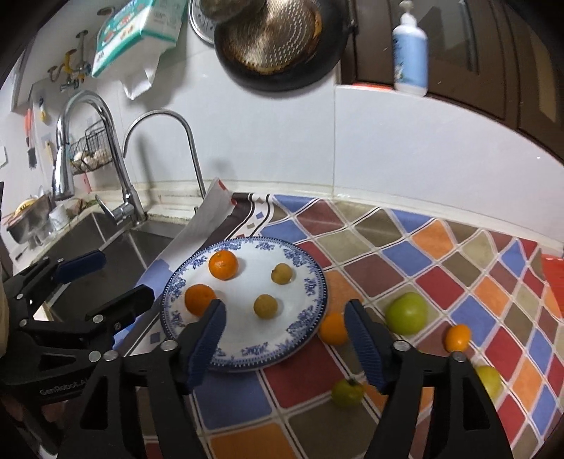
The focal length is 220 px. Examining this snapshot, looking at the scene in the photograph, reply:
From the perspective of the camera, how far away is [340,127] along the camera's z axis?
1.048 feet

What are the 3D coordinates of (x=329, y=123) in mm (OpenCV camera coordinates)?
(74, -200, 321)

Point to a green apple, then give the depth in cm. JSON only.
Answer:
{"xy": [406, 312], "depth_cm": 19.1}

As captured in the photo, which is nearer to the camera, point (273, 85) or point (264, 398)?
point (264, 398)

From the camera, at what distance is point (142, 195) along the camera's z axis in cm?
55.8

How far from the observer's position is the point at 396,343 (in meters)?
0.073

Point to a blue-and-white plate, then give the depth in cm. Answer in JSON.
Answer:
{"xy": [246, 356], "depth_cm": 19.6}

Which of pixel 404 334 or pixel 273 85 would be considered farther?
pixel 273 85

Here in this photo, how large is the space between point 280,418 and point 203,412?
75 millimetres

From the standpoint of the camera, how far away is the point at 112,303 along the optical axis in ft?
0.306

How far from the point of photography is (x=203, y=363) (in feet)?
0.246

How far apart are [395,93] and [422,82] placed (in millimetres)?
60

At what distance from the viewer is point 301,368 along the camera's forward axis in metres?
0.194

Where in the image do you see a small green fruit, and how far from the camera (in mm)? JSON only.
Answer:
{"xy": [347, 393], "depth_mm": 149}

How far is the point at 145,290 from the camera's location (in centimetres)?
11.6

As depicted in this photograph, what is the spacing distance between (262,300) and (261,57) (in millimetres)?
349

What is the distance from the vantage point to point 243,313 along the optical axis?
0.823ft

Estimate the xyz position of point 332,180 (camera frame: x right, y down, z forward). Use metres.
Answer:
(0.088, -0.115, 0.383)

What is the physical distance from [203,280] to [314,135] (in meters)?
0.297

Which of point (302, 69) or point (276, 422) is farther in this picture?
point (302, 69)
